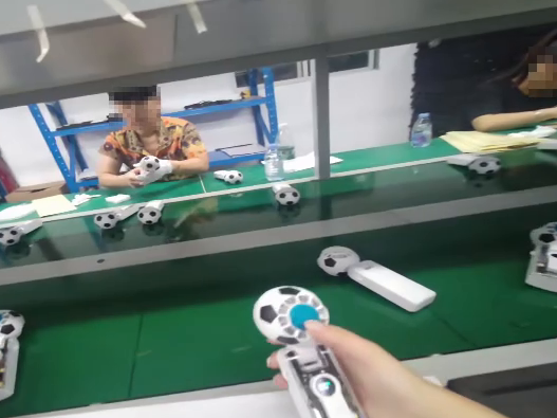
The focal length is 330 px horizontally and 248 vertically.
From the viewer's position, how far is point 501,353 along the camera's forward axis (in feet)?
1.425

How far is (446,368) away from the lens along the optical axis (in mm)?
400

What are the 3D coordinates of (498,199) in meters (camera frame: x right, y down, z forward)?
(0.472, -0.027, 0.883)

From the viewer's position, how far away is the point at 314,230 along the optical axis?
78.2 cm

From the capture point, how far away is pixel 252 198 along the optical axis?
1472mm

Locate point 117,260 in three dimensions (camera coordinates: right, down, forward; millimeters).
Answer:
(-357, 152, 678)

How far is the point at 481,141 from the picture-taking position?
4.917 ft

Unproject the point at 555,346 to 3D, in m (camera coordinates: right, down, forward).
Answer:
(0.297, 0.203, 0.446)

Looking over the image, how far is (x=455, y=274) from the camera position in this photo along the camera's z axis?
2.043 ft

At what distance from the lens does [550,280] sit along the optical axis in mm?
543

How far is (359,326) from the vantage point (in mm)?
490

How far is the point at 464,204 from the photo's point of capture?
0.862m
